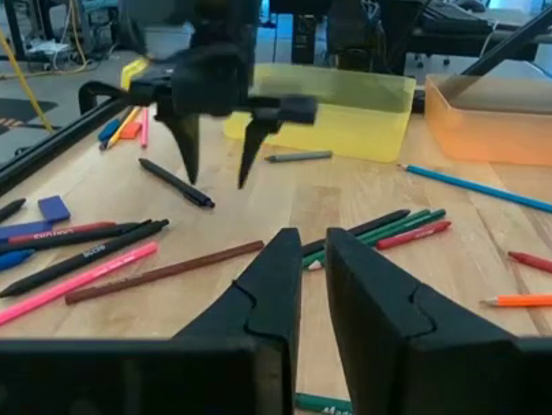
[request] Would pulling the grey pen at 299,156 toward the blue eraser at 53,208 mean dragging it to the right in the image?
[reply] No.
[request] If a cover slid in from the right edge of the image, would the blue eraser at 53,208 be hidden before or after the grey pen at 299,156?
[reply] After.
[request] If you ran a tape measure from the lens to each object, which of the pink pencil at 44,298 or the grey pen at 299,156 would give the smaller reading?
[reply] The pink pencil.
